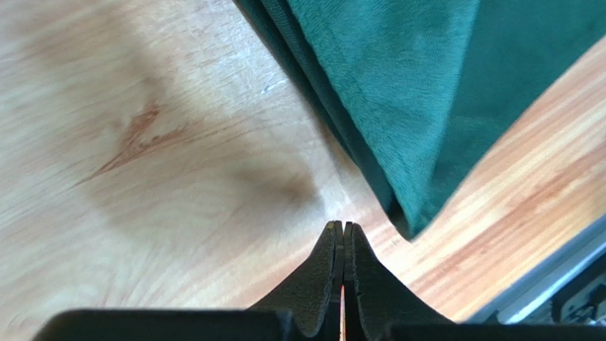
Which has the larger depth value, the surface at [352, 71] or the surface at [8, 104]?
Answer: surface at [352, 71]
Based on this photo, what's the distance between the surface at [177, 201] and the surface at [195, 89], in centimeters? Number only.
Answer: 3.5
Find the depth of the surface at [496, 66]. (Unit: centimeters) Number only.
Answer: 16.0
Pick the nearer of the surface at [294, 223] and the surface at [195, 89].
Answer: surface at [195, 89]
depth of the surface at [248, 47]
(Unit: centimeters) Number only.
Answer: 11.9
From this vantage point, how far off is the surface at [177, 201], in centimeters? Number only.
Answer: 13.3
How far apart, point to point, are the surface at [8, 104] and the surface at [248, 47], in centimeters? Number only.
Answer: 5.7
